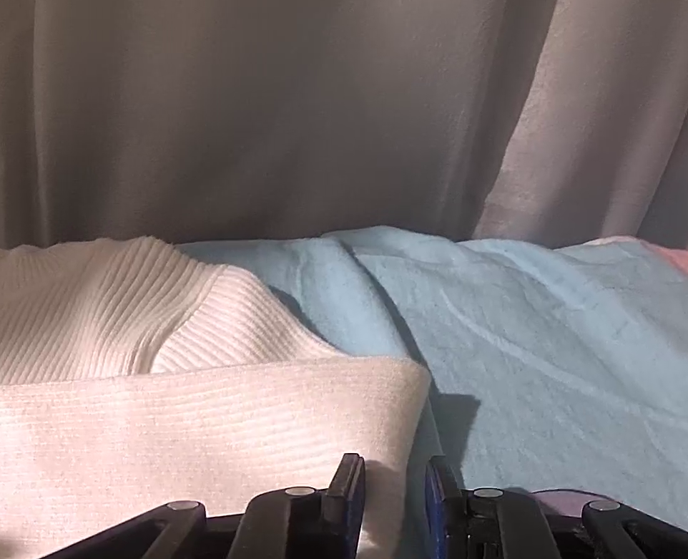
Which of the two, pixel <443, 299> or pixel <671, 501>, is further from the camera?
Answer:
pixel <443, 299>
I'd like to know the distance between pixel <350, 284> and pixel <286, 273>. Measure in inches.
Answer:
1.5
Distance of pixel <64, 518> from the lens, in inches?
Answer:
5.9
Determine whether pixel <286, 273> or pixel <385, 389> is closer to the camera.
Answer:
pixel <385, 389>
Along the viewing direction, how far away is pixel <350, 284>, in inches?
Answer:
10.5
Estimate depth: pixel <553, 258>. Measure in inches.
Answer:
11.6
